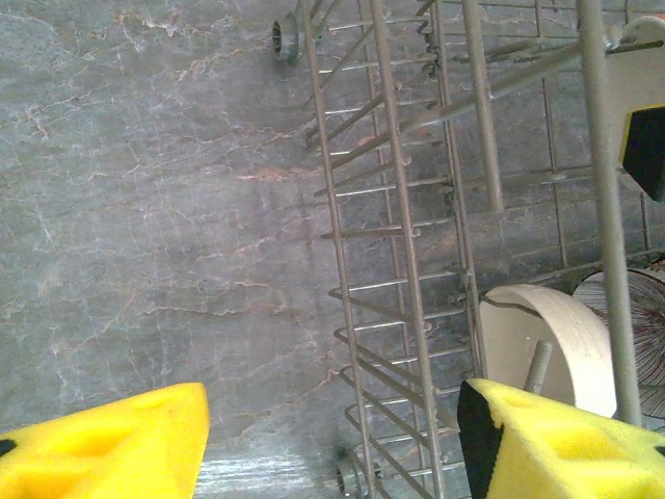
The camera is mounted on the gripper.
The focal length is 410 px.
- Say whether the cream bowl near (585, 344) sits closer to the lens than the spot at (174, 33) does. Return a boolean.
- true
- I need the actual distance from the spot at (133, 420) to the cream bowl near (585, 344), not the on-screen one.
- 10.2 in
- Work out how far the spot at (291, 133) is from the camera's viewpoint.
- 12.5 in
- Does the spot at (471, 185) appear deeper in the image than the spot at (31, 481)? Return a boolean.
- true
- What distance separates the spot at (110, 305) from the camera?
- 10.9 in
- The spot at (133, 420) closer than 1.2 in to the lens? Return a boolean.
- false
